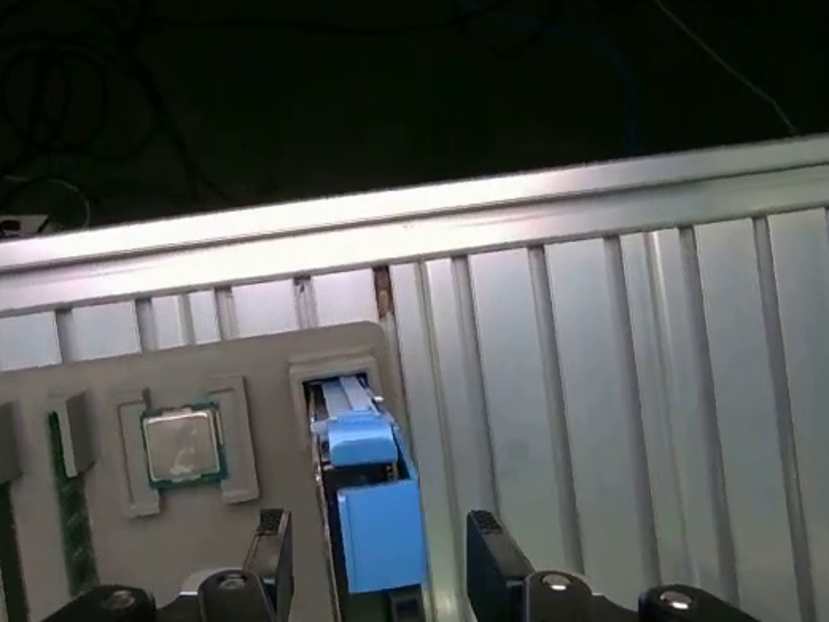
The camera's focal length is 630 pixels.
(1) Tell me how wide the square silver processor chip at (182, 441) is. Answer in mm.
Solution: approximately 34 millimeters
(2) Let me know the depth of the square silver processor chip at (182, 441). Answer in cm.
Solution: approximately 29.3 centimeters
